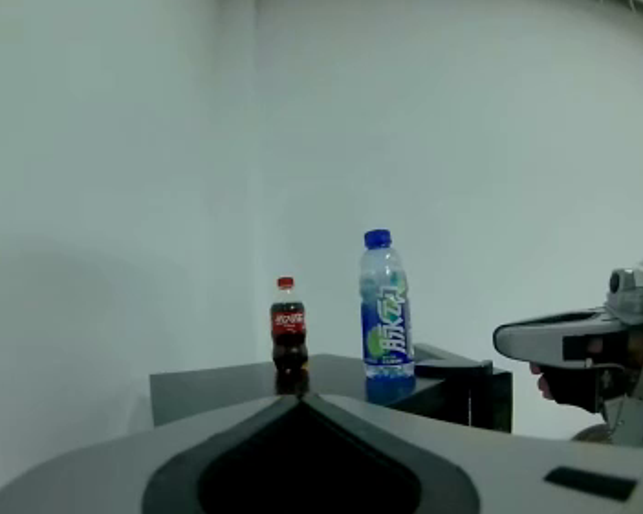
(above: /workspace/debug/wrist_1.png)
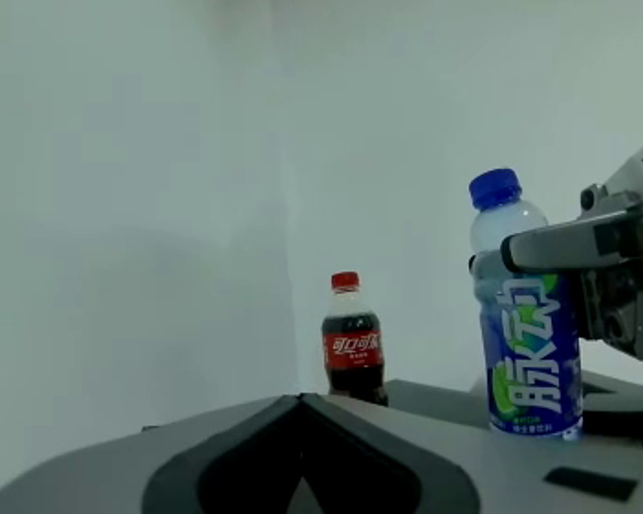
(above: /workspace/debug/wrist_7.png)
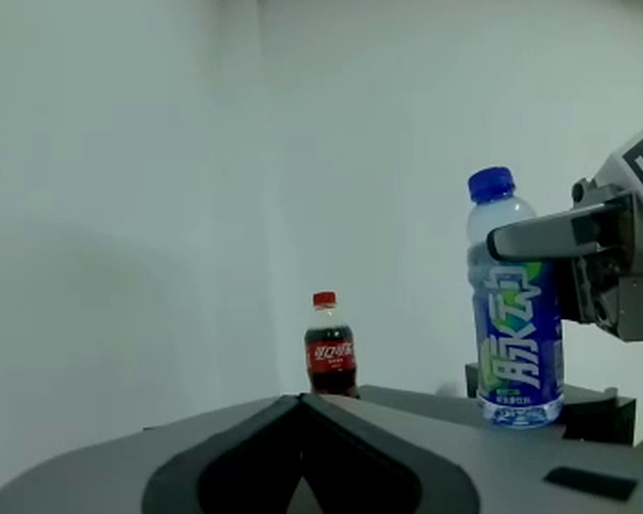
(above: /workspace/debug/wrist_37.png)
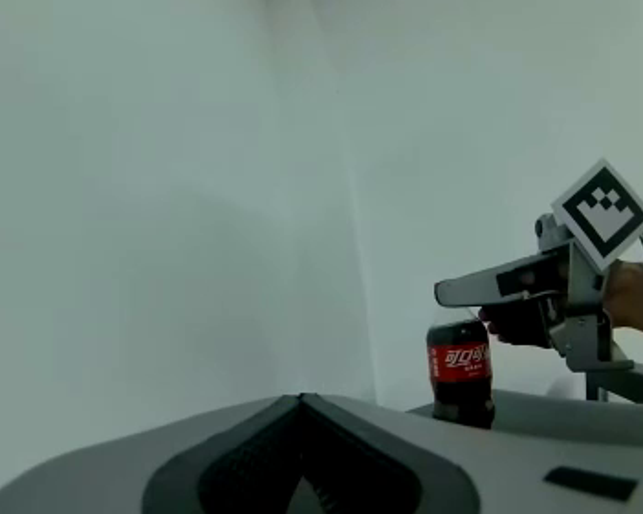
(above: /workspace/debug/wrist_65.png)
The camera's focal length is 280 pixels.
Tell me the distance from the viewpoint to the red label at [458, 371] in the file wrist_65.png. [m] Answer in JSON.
{"result_m": 0.234}
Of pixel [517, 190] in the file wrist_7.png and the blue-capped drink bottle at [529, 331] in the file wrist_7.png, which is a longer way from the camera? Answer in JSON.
{"result": "pixel [517, 190] in the file wrist_7.png"}
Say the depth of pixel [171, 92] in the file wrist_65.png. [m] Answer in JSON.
{"result_m": 0.346}
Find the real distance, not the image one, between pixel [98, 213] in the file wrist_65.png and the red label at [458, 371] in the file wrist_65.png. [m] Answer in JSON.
{"result_m": 0.385}
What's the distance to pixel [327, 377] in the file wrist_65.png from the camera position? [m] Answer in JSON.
{"result_m": 0.550}
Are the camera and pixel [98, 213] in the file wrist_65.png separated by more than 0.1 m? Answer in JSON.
{"result": true}
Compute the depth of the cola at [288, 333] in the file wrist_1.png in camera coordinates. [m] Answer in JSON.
{"result_m": 0.441}
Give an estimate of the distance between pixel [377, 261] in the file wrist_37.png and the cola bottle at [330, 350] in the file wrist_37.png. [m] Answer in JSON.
{"result_m": 0.373}
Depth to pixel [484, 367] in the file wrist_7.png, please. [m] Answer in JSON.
{"result_m": 0.515}
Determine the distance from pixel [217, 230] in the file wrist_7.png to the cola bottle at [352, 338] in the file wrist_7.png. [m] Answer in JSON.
{"result_m": 0.433}
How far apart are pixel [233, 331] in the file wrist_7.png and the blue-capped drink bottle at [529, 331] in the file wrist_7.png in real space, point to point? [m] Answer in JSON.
{"result_m": 0.539}
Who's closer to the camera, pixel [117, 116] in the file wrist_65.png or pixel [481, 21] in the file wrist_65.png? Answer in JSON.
{"result": "pixel [117, 116] in the file wrist_65.png"}
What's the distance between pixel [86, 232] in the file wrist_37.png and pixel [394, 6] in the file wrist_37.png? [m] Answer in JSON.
{"result_m": 1.191}
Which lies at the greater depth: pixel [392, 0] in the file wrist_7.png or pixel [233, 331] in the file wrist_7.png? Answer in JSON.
{"result": "pixel [392, 0] in the file wrist_7.png"}
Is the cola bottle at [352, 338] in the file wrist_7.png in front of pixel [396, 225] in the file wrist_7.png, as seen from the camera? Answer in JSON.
{"result": true}
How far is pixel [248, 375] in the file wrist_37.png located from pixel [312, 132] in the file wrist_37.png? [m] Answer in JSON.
{"result_m": 0.649}
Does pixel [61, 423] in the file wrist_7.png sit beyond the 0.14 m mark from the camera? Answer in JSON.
{"result": true}
